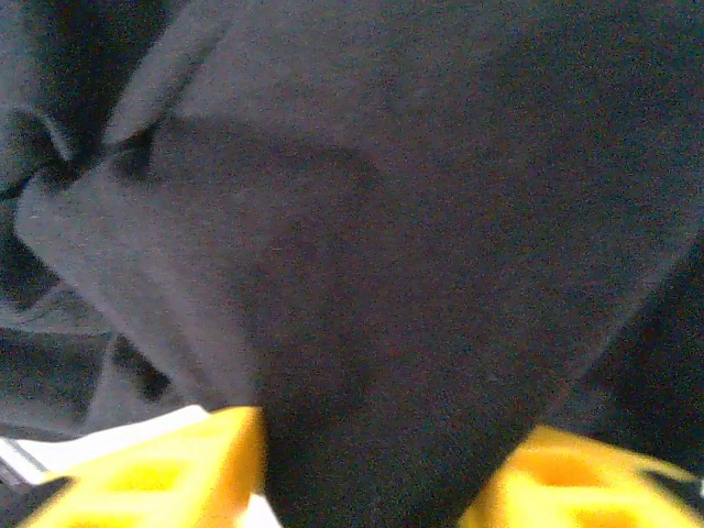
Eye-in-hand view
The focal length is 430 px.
Point column 642, row 468 is at a depth of six centimetres.
From the lens, point column 541, row 427 is about eight centimetres away.
Relative to the camera, point column 176, row 453 sits at a depth of seven centimetres.
The range from the camera to point column 408, row 447 is seven centimetres.
Point column 433, row 158 and point column 408, row 447 sit about five centimetres from each other.
